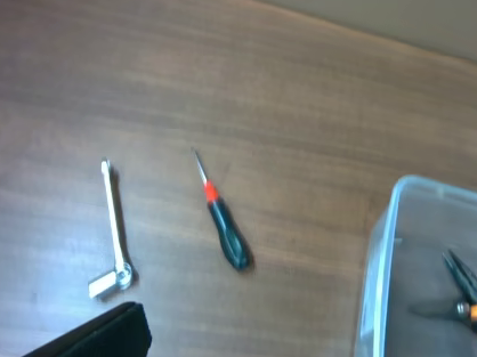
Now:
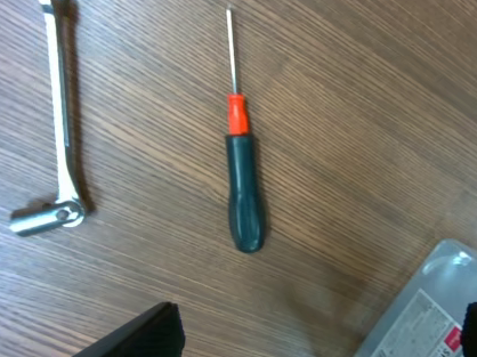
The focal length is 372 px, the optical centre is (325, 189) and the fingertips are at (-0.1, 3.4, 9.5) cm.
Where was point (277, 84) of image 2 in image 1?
[230, 177]
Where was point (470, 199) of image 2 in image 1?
[378, 201]
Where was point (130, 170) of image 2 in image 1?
[157, 244]
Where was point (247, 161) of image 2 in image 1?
[223, 212]
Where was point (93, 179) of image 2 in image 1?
[134, 255]
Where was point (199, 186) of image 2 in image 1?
[200, 242]
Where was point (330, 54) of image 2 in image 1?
[253, 154]
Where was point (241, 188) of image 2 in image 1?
[223, 223]
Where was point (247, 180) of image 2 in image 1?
[226, 220]
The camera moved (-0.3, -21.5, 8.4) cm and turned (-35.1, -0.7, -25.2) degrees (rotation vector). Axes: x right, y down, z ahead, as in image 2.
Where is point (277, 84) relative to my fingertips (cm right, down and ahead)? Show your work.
In image 1: (230, 177)
Lens distortion: small
Corrected for the turn = (230, 177) rotated by (35.1, 0.7, 25.2) degrees = (287, -138)
Shift in y = -138 - 84 = -222 px
Pixels from centre = -138 - 189 = -327 px
Depth = (focal length * move down - pixels from centre * move ahead) / shift = (372 * (-21.5) - (-327) * 8.4) / (-222) = (-7998 - (-2746.8)) / (-222) = -5251.2 / (-222) = 23.7 cm
Right of the camera = (x - centre x) * depth / focal length = (277 - 325) * 23.7 / 372 = -3.1 cm
Down from the camera = (y - centre y) * depth / focal length = (84 - 189) * 23.7 / 372 = -6.7 cm
Offset = (right, down, depth) - fingertips = (-3.1, -6.7, 23.7) - (-0.1, 3.4, 9.5) = (-3.0, -10.1, 14.2) cm
If I closed now, would that point be between the fingertips? no
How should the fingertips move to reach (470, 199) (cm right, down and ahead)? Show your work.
In image 1: (378, 201)
Lens distortion: small
Corrected for the turn = (378, 201) rotated by (35.1, 0.7, 25.2) degrees = (436, -16)
Shift in y = -16 - 199 = -215 px
Pixels from centre = -16 - 189 = -205 px
Depth = (focal length * move down - pixels from centre * move ahead) / shift = (372 * (-21.5) - (-205) * 8.4) / (-215) = (-7998 - (-1722)) / (-215) = -6276 / (-215) = 29.2 cm
Right of the camera = (x - centre x) * depth / focal length = (470 - 325) * 29.2 / 372 = 11.4 cm
Down from the camera = (y - centre y) * depth / focal length = (199 - 189) * 29.2 / 372 = 0.8 cm
Offset = (right, down, depth) - fingertips = (11.4, 0.8, 29.2) - (-0.1, 3.4, 9.5) = (11.5, -2.6, 19.7) cm
If I closed now, would that point be between the fingertips? no
